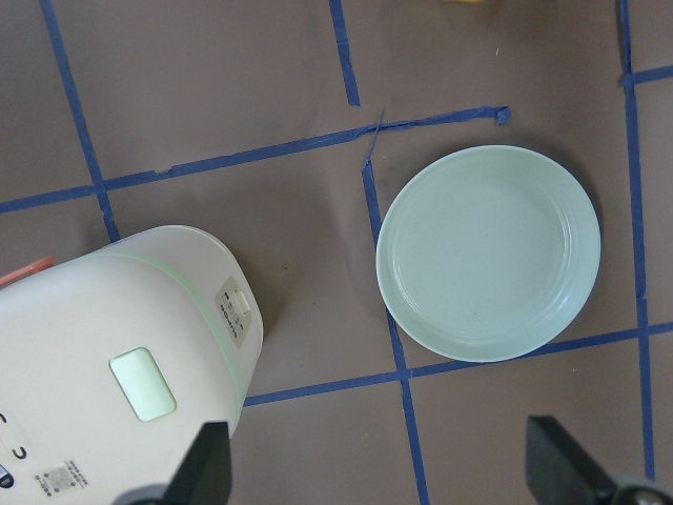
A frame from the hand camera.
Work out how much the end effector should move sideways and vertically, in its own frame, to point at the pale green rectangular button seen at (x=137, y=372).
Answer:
In the gripper's own frame, pointing the fingers straight at the pale green rectangular button seen at (x=137, y=372) calls for a shift of 13.2 centimeters left and 2.5 centimeters down.
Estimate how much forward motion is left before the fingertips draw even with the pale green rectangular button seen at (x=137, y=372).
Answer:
The pale green rectangular button seen at (x=137, y=372): 12.7 centimeters.
